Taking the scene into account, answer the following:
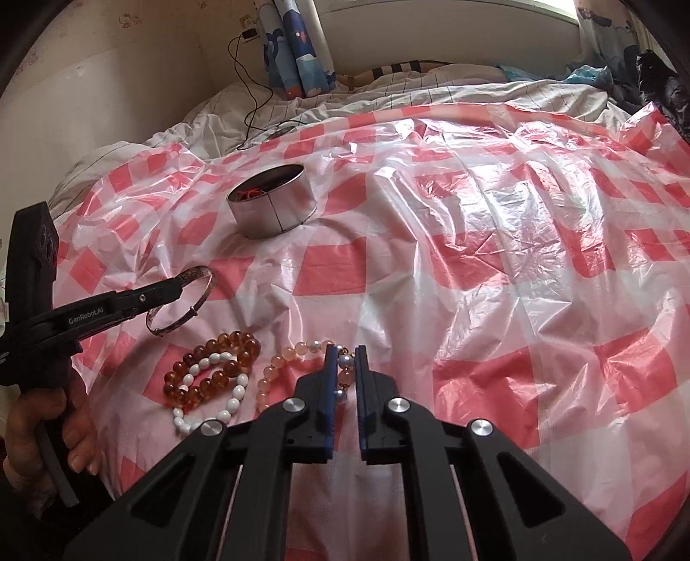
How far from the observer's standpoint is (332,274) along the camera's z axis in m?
0.198

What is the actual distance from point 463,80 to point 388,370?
93.4 cm

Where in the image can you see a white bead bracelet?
[207, 389]

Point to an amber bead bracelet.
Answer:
(216, 367)

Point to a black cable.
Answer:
(260, 102)

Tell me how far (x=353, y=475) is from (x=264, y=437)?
6.3 cm

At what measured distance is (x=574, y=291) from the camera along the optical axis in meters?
0.128

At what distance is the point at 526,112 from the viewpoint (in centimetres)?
35.1

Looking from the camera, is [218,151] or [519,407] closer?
[519,407]

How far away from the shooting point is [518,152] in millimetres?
264

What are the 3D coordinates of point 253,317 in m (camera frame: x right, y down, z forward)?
(-0.070, 0.021, 0.191)

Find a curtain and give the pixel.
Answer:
[298, 48]

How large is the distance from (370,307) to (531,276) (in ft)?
0.373

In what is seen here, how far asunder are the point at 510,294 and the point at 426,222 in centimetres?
9.6

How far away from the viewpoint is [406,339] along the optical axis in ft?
0.471

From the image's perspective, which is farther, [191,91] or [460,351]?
[191,91]

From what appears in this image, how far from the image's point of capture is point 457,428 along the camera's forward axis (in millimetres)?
71

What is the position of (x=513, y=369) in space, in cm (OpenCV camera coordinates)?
(8.6, 4.1, 11.3)

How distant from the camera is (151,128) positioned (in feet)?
2.074

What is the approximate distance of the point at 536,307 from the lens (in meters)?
0.133

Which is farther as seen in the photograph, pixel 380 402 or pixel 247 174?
pixel 247 174

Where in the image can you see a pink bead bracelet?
[280,361]

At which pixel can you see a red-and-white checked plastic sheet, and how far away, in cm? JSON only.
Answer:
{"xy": [475, 259], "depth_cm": 17.4}
